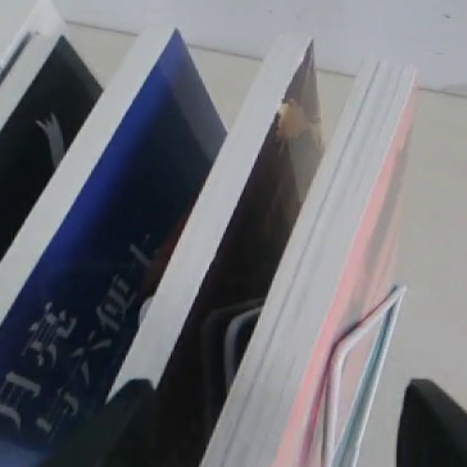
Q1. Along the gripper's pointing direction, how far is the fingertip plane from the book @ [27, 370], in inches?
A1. About 2.2 in along the axis.

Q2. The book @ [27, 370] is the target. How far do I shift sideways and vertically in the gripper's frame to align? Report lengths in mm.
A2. Go 71 mm to the left and 20 mm down.

